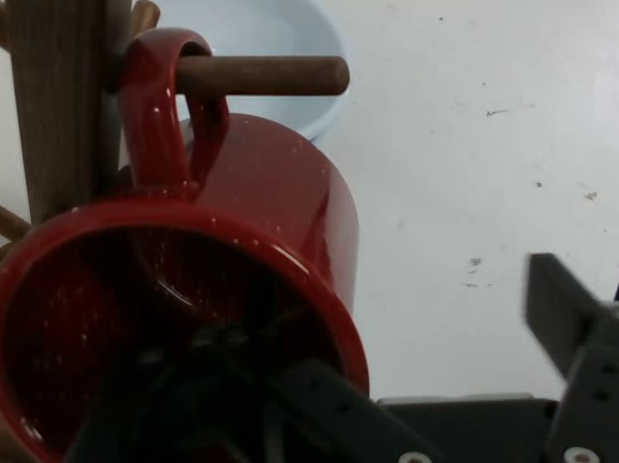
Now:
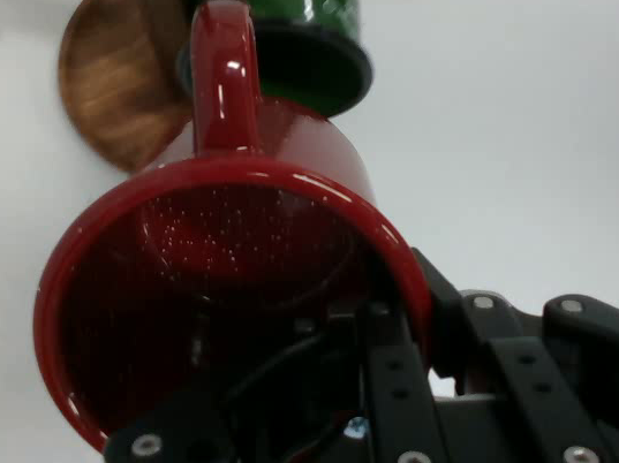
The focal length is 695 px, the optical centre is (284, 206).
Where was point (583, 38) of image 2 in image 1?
[467, 393]
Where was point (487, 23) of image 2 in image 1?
[382, 358]
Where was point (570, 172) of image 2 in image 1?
out of view
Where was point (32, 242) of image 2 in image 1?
out of view
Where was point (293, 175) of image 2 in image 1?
moved
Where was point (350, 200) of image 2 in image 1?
moved
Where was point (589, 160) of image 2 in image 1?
out of view
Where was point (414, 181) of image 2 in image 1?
out of view
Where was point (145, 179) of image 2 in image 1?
moved
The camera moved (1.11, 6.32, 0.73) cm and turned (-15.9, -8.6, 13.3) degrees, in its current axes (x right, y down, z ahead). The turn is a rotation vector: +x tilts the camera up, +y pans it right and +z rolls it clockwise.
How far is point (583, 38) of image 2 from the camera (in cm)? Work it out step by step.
Match in image 1: (467, 393)
Lens distortion: small
Corrected for the turn = (467, 393) rotated by (15.9, 8.6, -13.3) degrees = (594, 142)
Parallax in y = 142 - 38 = 104 px
Pixels from centre = 142 - 206 = -64 px
Depth = (focal length · move down - pixels from centre · move ahead) / parallax = (695 · 6.32 - (-64) · 0.73) / 104 = (4392.4 - (-46.72)) / 104 = 4439.12 / 104 = 42.7 cm
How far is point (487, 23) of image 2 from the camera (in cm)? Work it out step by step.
Match in image 1: (382, 358)
Lens distortion: small
Corrected for the turn = (382, 358) rotated by (15.9, 8.6, -13.3) degrees = (499, 127)
Parallax in y = 127 - 23 = 104 px
Pixels from centre = 127 - 206 = -79 px
Depth = (focal length · move down - pixels from centre · move ahead) / parallax = (695 · 6.32 - (-79) · 0.73) / 104 = (4392.4 - (-57.67)) / 104 = 4450.07 / 104 = 42.8 cm
